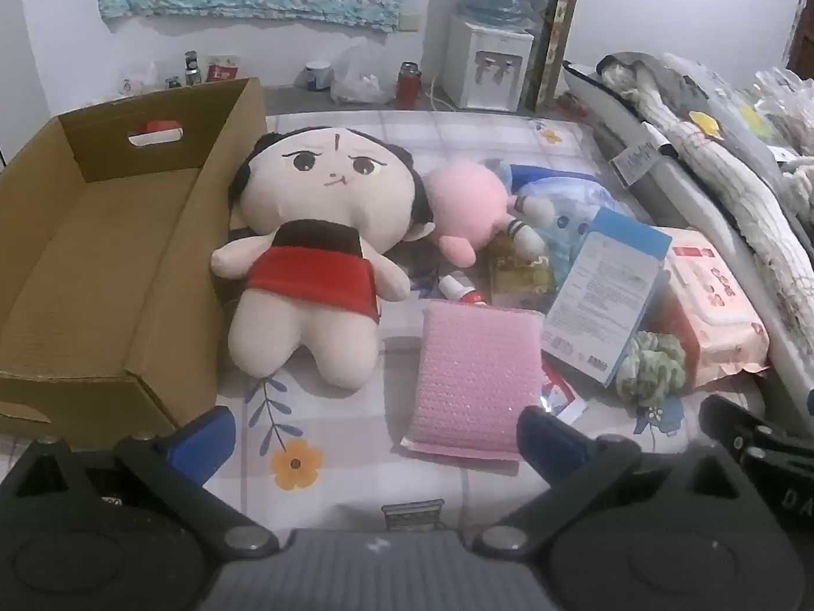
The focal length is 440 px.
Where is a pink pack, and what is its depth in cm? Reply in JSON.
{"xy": [481, 357], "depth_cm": 28.7}
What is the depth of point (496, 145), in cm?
57.3
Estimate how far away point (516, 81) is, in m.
1.594
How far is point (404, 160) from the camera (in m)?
0.404
